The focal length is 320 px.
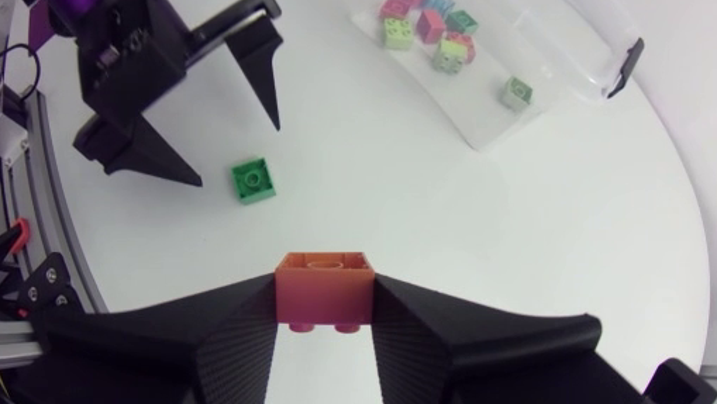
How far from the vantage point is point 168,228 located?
26.5cm

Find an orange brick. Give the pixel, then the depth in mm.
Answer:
(324, 290), 97 mm

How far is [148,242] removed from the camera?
259 millimetres

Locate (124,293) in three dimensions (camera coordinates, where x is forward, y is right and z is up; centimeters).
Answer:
(24.2, -22.5, -9.2)

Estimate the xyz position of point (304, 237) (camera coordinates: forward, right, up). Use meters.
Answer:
(0.279, -0.047, -0.031)

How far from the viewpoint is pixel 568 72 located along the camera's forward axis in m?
0.152

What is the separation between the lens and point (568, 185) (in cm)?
33.0

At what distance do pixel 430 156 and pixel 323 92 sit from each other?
12.9cm

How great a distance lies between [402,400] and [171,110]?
13.65 inches

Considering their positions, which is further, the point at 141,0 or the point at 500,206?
the point at 500,206

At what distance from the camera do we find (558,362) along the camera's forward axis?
0.139 ft

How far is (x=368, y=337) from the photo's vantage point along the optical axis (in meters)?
0.264

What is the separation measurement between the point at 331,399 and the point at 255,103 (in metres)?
0.297

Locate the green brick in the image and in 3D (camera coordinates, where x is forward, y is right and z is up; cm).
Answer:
[252,182], at (27.7, -9.5, 1.8)

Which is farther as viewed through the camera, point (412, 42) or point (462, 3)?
point (412, 42)

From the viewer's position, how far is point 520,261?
298mm

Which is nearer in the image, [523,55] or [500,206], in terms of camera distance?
[523,55]

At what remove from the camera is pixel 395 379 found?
0.232 feet

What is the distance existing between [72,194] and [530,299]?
1.692 feet
